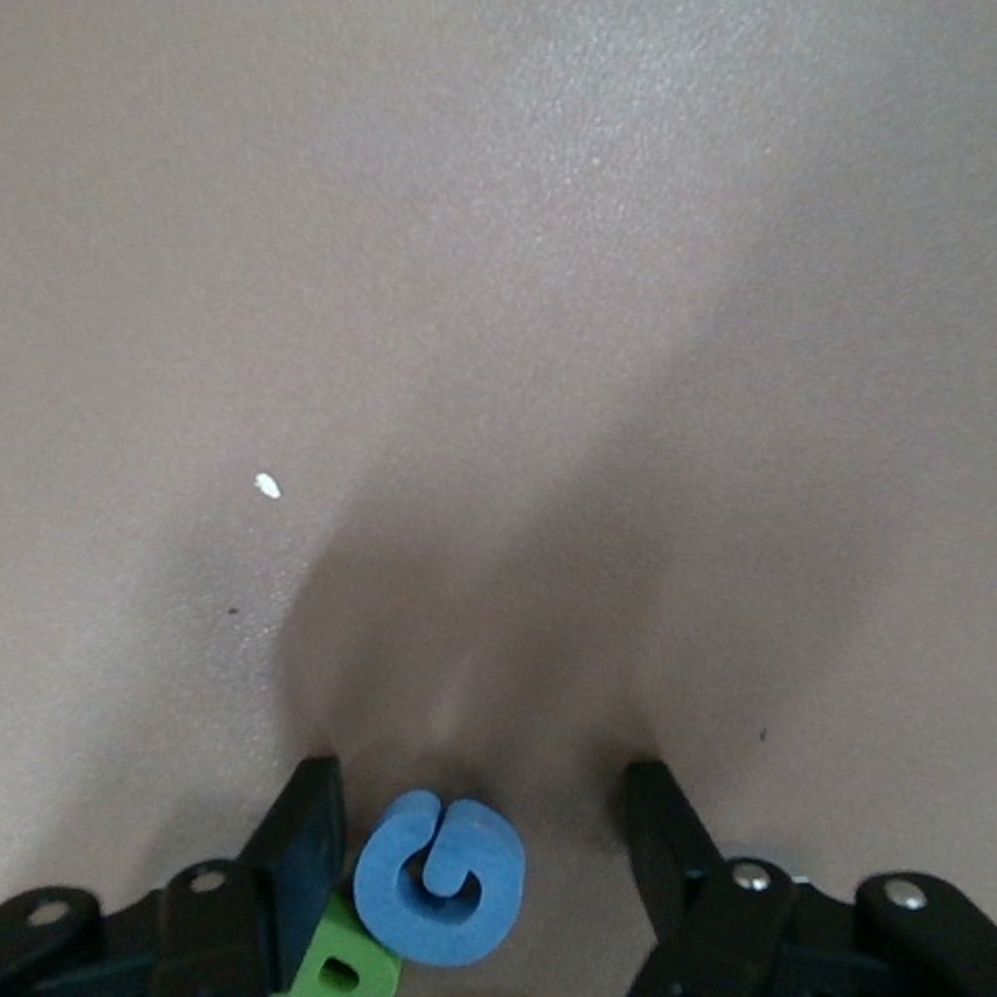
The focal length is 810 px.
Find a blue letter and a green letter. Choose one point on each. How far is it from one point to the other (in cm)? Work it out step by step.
Blue letter: pixel (439, 877), depth ≈ 14.5 cm
Green letter: pixel (354, 960), depth ≈ 15.3 cm
Gap in the image plane ≈ 2.6 cm
Depth gap = 15.3 − 14.5 = 0.8 cm
Distance = √(gap in the image plane² + depth gap²) = √(2.6² + 0.8²) = 2.7 cm
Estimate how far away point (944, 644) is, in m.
0.14
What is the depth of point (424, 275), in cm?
13.8
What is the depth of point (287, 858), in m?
0.12
